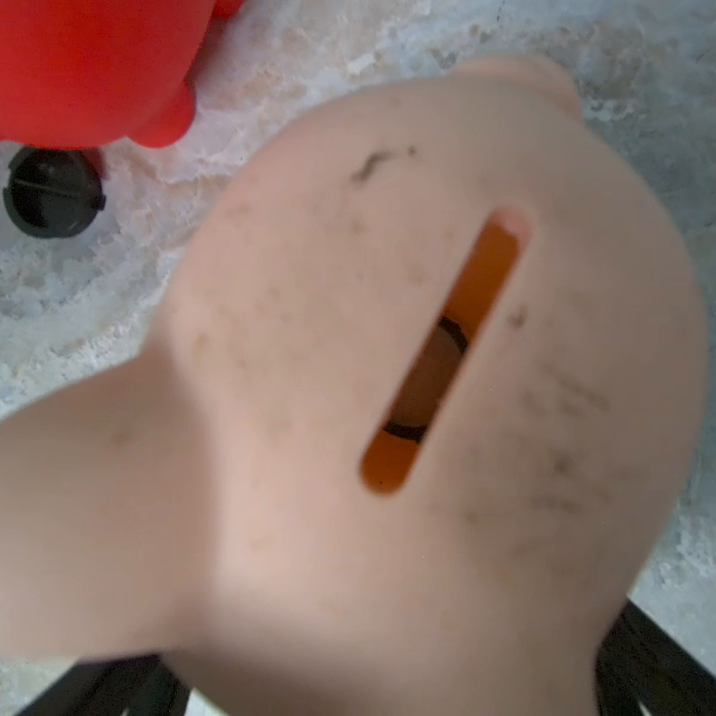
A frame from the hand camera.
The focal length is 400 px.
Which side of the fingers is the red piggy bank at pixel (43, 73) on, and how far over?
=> left 7.8 cm
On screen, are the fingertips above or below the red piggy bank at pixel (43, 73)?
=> below
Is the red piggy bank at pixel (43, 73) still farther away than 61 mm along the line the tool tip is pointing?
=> no
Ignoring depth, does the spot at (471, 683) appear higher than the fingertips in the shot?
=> no
